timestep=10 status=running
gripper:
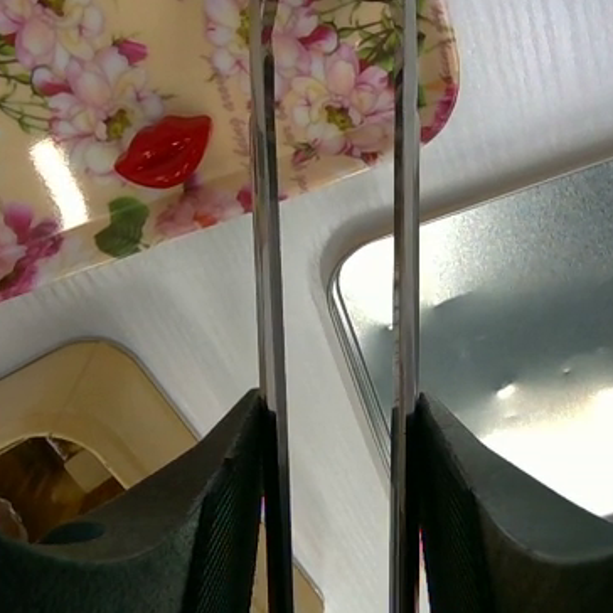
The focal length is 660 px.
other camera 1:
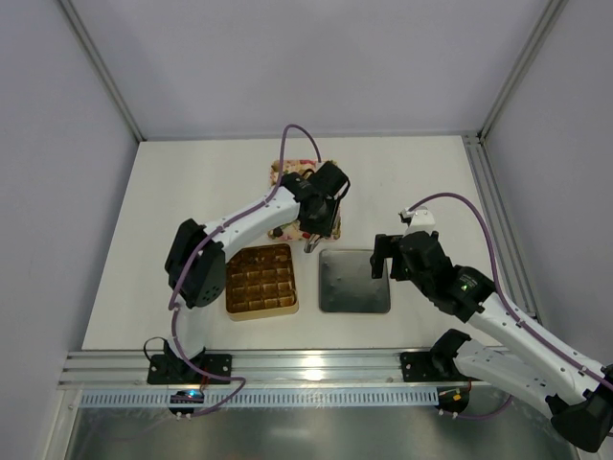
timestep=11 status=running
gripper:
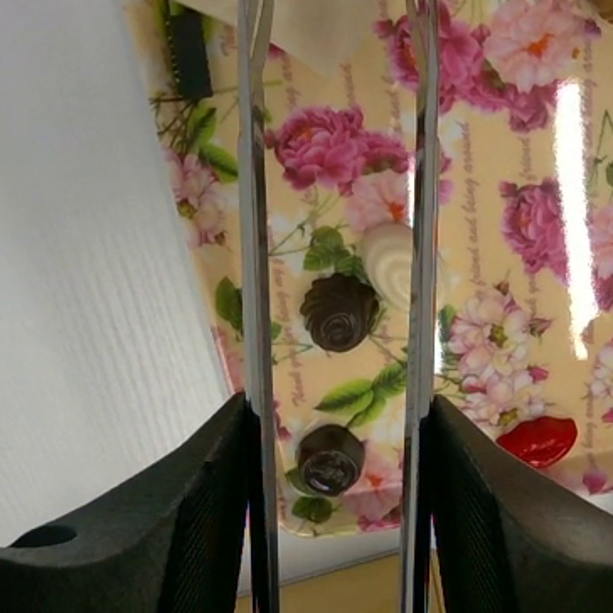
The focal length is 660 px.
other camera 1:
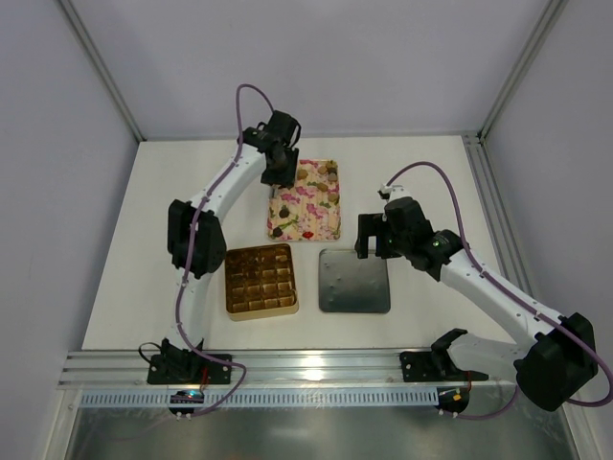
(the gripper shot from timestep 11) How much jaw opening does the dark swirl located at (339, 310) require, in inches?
In reality, the dark swirl located at (339, 310) is 1.1 inches wide.
